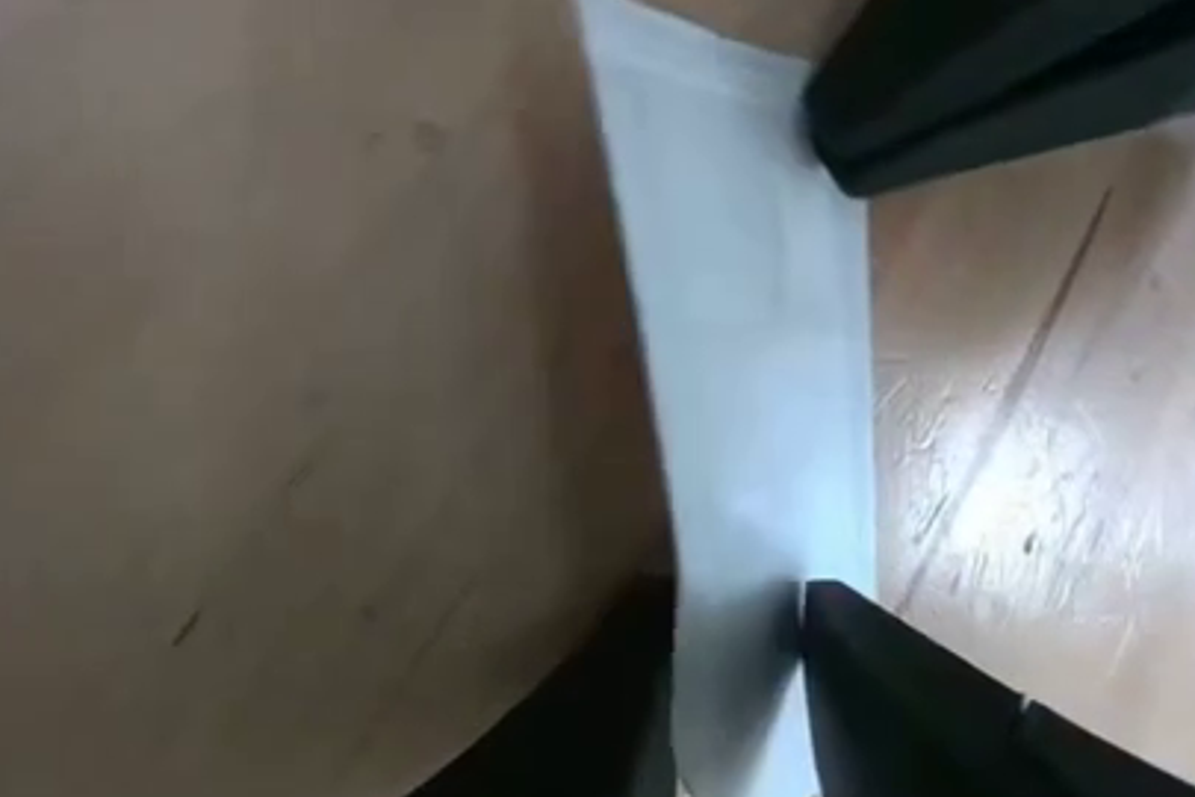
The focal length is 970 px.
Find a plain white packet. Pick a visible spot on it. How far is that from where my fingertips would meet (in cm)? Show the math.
Where the fingertips would meet: at (764, 637), depth ≈ 10.9 cm
Plain white packet: at (742, 225), depth ≈ 10.5 cm
Forward = object depth − fingertip depth = 10.5 − 10.9 = -0.4 cm
Right of the fingertips ≈ -0.3 cm
Down from the fingertips ≈ -4.5 cm
Total distance = √(forward² + right² + down²) = √((-0.4)² + (-0.3)² + (-4.5)²) = 4.5 cm
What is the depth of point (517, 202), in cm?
8.9
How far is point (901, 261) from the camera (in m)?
0.12
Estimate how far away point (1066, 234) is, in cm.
14.6
